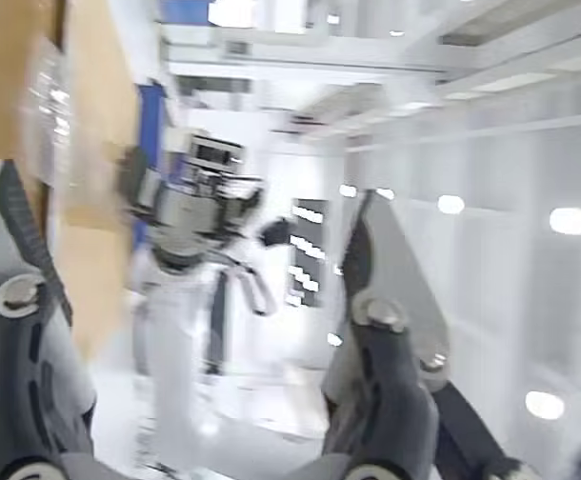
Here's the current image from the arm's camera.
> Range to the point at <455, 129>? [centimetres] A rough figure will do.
It's 559 cm away.
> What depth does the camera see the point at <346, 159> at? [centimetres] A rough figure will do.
Its depth is about 800 cm.
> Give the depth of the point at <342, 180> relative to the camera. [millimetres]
Its depth is about 8009 mm.
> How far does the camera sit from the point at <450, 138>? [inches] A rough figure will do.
About 220 in.
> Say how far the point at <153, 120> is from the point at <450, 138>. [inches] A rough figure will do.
Roughly 194 in.
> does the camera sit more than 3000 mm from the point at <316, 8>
yes
